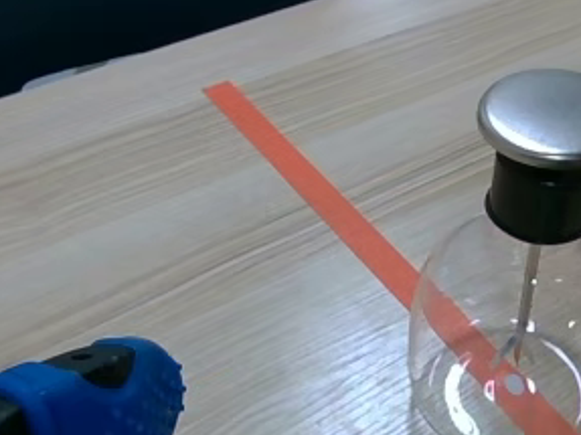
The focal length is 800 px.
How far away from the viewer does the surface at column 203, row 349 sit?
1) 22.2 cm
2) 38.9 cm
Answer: 2) 38.9 cm
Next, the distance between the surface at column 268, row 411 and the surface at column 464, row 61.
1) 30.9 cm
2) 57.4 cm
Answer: 1) 30.9 cm
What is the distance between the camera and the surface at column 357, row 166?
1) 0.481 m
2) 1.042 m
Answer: 1) 0.481 m
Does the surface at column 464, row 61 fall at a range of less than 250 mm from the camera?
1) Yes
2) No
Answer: 2) No
